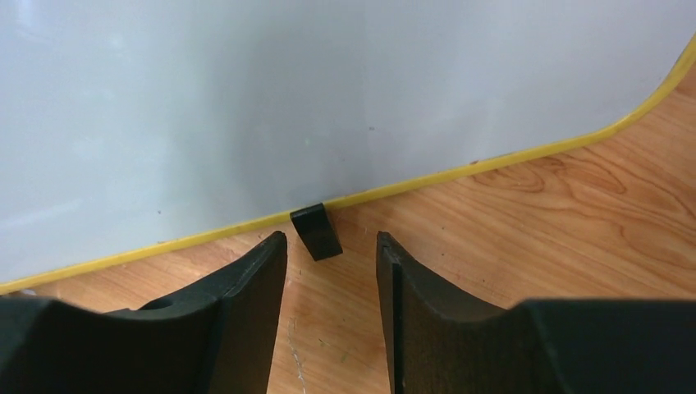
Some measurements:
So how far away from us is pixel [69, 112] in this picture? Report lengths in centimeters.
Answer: 9.8
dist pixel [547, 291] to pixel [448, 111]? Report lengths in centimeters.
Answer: 10.5
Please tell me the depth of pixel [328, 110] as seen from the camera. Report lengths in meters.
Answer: 0.107
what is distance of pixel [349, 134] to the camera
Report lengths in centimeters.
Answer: 11.4
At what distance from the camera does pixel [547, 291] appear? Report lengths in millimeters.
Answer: 162
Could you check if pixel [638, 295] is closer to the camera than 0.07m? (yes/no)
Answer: no
